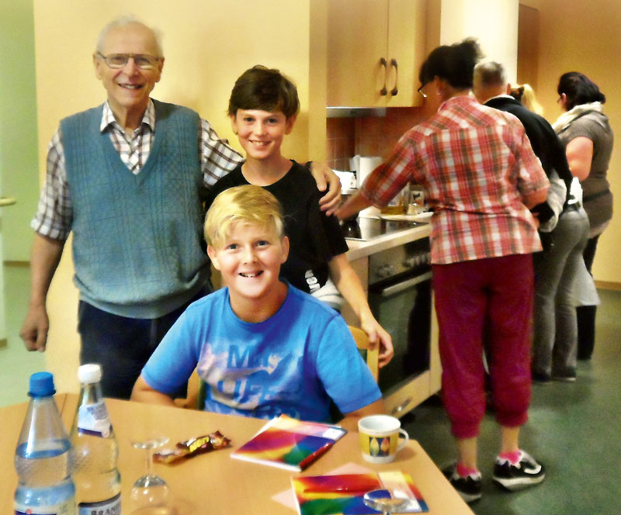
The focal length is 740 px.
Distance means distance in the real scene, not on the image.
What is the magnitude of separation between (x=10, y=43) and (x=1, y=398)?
4.36ft

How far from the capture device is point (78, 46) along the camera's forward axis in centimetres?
198

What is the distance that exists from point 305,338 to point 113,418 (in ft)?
1.18

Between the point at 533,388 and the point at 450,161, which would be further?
the point at 533,388

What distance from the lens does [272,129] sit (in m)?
1.67

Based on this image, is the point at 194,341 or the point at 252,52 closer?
the point at 194,341

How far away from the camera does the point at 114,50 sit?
1.68m

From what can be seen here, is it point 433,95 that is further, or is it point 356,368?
point 433,95

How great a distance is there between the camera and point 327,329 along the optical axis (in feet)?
4.41

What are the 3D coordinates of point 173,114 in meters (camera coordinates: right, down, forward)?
(-0.33, -0.35, 1.79)

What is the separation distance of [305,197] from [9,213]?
1002 millimetres

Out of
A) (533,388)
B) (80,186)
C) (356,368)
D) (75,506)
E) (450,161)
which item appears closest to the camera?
(75,506)

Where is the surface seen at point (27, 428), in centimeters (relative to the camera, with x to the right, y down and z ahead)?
(-30, 18, 79)

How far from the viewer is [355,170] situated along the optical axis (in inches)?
124

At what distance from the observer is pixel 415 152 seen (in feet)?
7.01

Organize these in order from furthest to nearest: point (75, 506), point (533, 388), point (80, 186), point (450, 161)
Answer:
1. point (533, 388)
2. point (450, 161)
3. point (80, 186)
4. point (75, 506)

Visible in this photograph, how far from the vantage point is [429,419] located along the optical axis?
2.82m

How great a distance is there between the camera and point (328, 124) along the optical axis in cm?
311

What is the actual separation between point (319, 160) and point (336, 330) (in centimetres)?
86

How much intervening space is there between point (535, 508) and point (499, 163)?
3.32ft

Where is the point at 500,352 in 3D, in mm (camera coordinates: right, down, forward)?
(567, 284, 2209)

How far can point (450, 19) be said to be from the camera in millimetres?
2949

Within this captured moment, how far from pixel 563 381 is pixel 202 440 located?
2.48 meters
